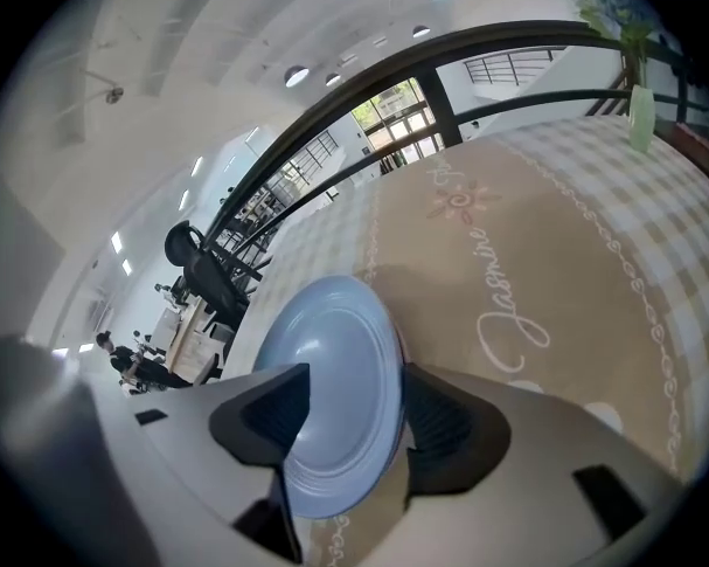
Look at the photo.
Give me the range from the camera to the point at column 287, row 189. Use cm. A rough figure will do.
About 417cm.

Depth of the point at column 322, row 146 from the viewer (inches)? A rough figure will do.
212in from the camera.

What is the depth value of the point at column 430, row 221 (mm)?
That's 252mm.

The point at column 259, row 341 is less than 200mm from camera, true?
no

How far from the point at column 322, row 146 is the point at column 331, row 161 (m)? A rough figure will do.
Close to 0.74m.

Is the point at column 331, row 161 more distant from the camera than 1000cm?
no

